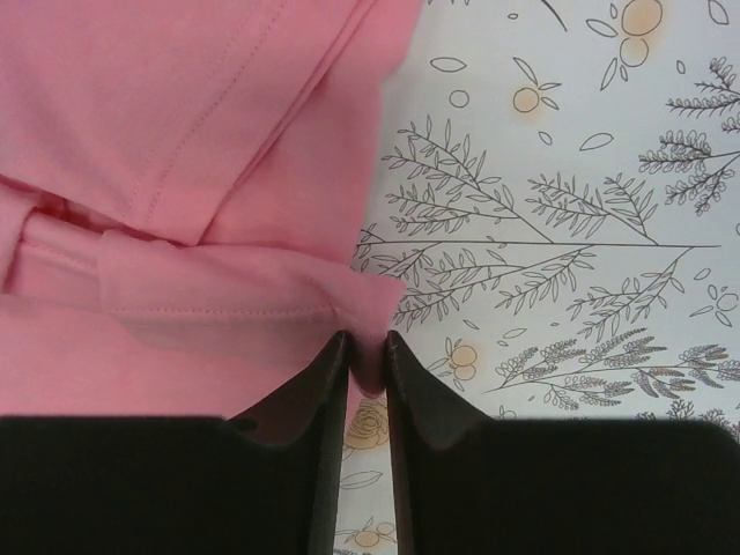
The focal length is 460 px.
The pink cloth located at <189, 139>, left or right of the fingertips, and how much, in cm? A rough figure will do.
5cm left
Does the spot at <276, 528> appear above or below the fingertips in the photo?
below
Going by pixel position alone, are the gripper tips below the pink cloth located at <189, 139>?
yes
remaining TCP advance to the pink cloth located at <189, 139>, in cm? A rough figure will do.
4cm
